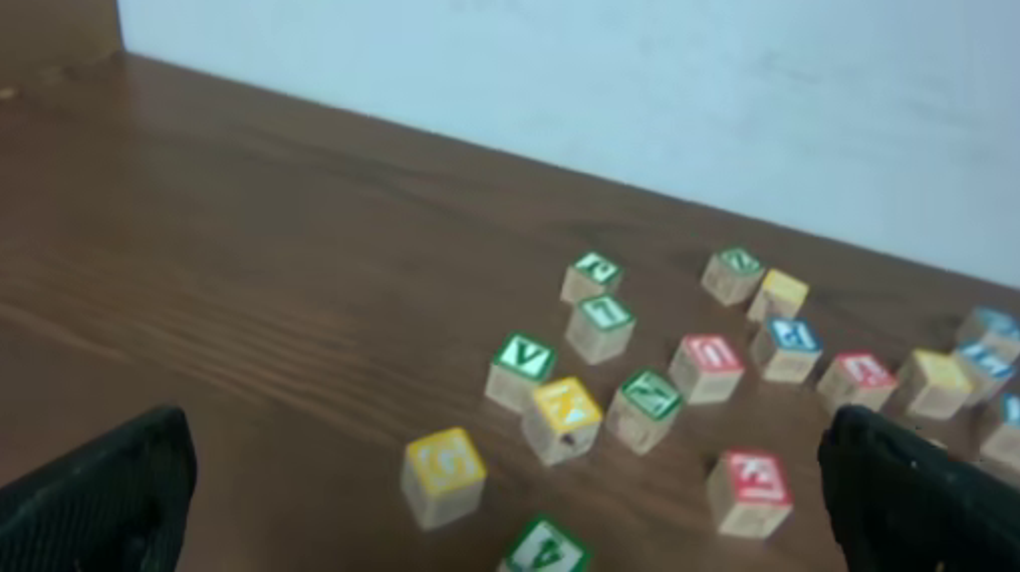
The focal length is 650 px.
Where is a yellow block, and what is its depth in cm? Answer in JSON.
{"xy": [442, 452], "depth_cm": 31.5}
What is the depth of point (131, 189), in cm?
49.2
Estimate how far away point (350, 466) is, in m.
0.333
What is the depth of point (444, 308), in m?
0.443
